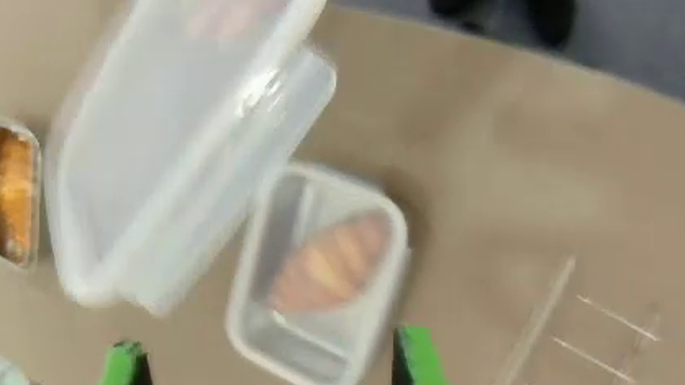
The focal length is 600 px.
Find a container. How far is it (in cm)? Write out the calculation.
Position in the image: (317, 349)
Endpoints: (289, 380), (347, 175)
Apparent size = sqrt((347 - 289)^2 + (380 - 175)^2) = 213 px
Physical size ≈ 20.4 cm
Distance = focal length * physical size / apparent size = 600 * 20.4 / 213 = 57.5 cm
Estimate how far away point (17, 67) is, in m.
0.80
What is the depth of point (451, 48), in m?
0.47
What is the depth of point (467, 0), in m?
1.23
